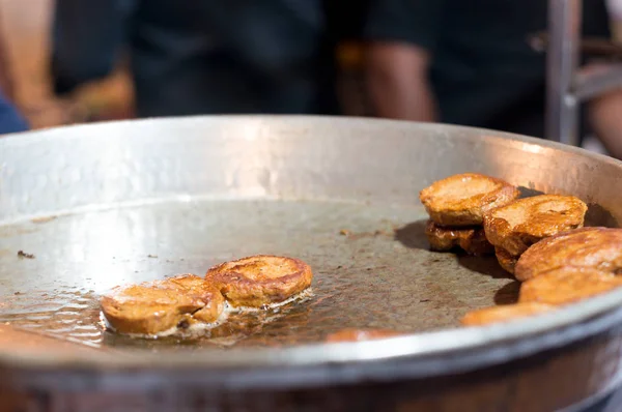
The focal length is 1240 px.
Q1. what length is the browned crust on kebab @ (162, 304)
A rough figure will do. Say it as you would aloud.
A1. Eighty millimetres

Q2. i need the depth for the browned crust on kebab @ (162, 304)
A rough figure will do. Say it as you would aloud.
A2. Eight hundred ten millimetres

